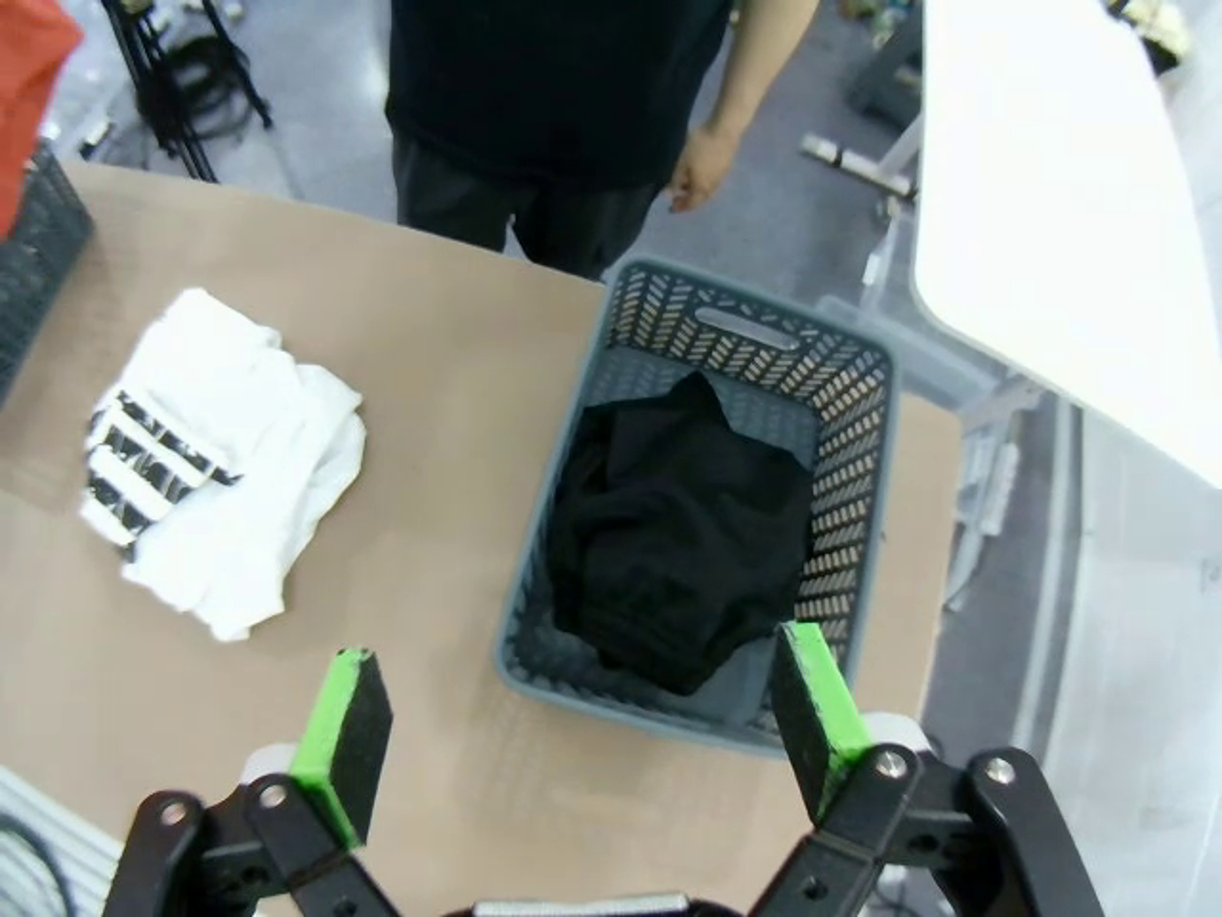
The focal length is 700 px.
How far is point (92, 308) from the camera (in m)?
0.522
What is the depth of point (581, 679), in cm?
50.4
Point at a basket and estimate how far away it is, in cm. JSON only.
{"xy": [804, 383], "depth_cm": 55.7}
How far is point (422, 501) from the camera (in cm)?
52.6
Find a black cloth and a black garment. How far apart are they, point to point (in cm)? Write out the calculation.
Black cloth: pixel (680, 516), depth: about 40.5 cm
Black garment: pixel (575, 230), depth: about 87.9 cm
Gap in the image plane: about 35.9 cm
Depth gap = 87.9 - 40.5 = 47.4 cm
Total distance = sqrt(gap in the image plane^2 + depth gap^2) = sqrt(35.9^2 + 47.4^2) = 59.5 cm
